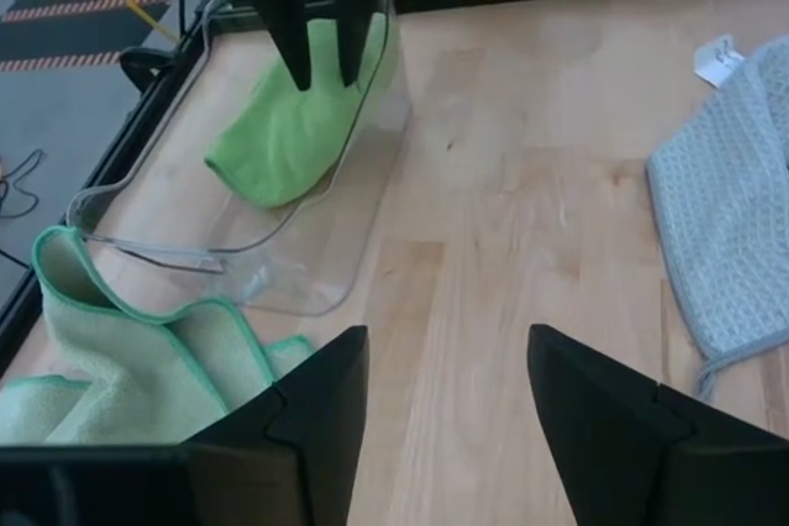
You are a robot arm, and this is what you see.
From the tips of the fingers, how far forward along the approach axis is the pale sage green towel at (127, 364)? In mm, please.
171
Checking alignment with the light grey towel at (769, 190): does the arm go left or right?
right
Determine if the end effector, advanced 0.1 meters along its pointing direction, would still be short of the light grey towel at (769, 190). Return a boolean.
true
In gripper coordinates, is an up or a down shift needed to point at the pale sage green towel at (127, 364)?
down
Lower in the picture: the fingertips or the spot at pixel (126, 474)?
the spot at pixel (126, 474)
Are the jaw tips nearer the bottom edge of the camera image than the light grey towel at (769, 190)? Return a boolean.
true
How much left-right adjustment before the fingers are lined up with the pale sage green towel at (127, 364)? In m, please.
0.194 to the left
